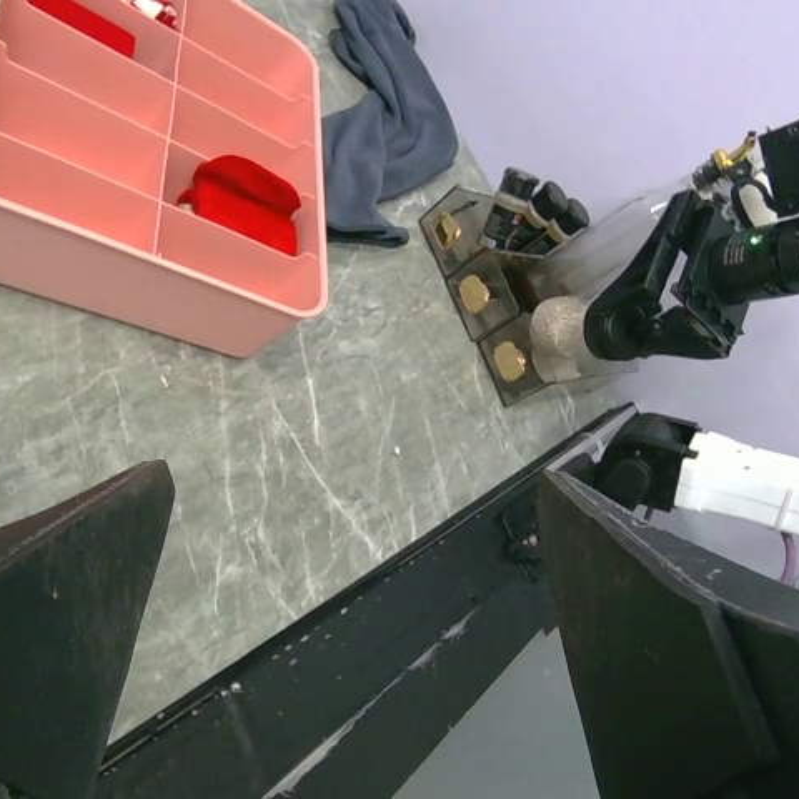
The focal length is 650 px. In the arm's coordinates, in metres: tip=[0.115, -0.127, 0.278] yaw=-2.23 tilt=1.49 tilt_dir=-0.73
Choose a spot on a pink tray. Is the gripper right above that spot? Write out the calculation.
Pink tray: pixel (72, 142)
Going straight down, the gripper lands at: (23, 664)
Offset right in the picture ≈ -0.073 m (as if seen from straight overhead; perspective puts the point's pixel right of the landing spot)
Offset up in the picture ≈ 0.321 m
Picture right, in the arm's axes = (cos(yaw), sin(yaw)) = (cos(-2.23), sin(-2.23)) = (-0.612, -0.790)
Picture up, in the arm's axes = (-sin(yaw), cos(yaw)) = (0.790, -0.612)
Move = offset right × picture right + offset up × picture up = -0.073 × (-0.612, -0.790) + 0.321 × (0.790, -0.612) = (0.298, -0.139) m
New position = tip + move = (0.115, -0.127) + (0.298, -0.139) = (0.413, -0.266) m
Distance to move = √(0.298² + (-0.139)²) = 0.329 m
Lined up (within 0.02 m)? 0.329 ≥ 0.02, so no
